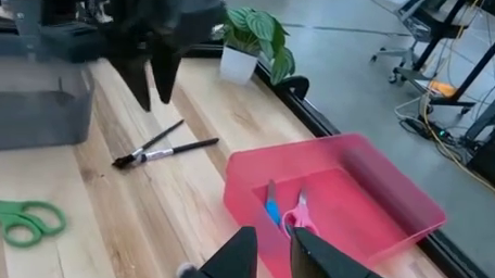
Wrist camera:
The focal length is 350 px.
**Question:** How far is the green scissors @ <8, 211> displaced sideways from the gripper fingers? (Unit: cm) Just the number. Count right as positive.
**Answer:** -25.1

